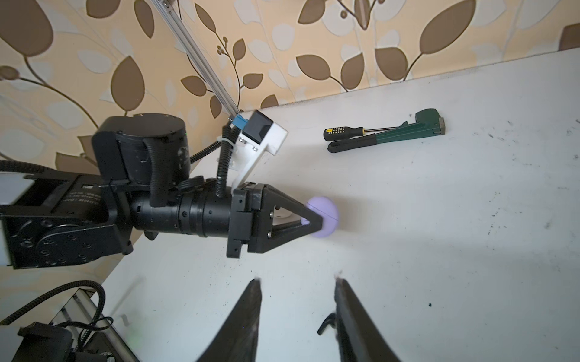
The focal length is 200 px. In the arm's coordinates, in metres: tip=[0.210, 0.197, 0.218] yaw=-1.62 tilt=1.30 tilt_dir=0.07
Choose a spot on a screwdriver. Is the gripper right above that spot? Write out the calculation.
Screwdriver: at (335, 133)
Spot straight below the gripper: (369, 354)
Error right in the image: about 0.026 m (measured parallel to the ground, though from here the point appears left of the landing spot)
Error up in the image: about 0.366 m
Image right, in the arm's axes = (cos(yaw), sin(yaw)) = (cos(-1.62), sin(-1.62)) = (-0.049, -0.999)
Image up, in the arm's axes = (-sin(yaw), cos(yaw)) = (0.999, -0.049)
Move = error right * image right + error up * image up = 0.026 * (-0.049, -0.999) + 0.366 * (0.999, -0.049) = (0.364, -0.044) m
New position = tip + move = (0.210, 0.197) + (0.364, -0.044) = (0.574, 0.153) m
Distance to move = sqrt(0.364^2 + (-0.044)^2) = 0.367 m
Lined up (within 0.02 m)? 0.367 >= 0.02, so no
